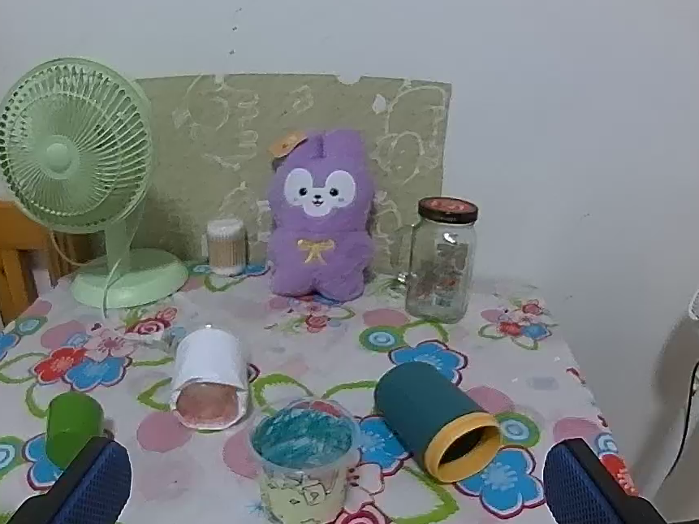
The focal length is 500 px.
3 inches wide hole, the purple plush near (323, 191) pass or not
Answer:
Nope.
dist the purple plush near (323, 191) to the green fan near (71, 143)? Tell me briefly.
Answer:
Looks like 12.4 inches.
